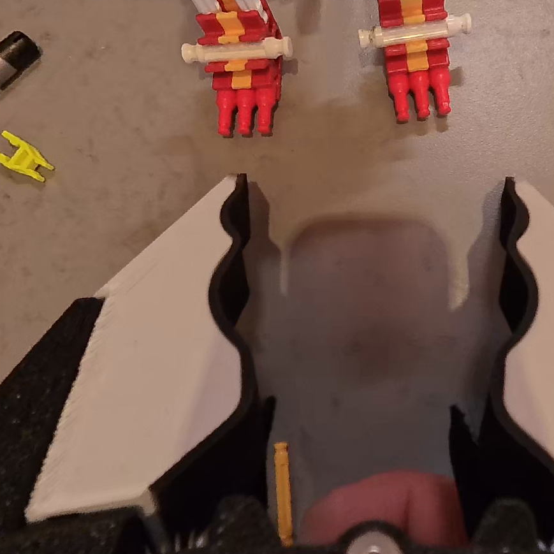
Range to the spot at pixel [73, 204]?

18.1 centimeters

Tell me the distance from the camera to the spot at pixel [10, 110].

19.3 centimeters

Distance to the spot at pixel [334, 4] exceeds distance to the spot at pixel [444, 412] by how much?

2.8 centimeters

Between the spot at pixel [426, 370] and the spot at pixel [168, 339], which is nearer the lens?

The spot at pixel [168, 339]

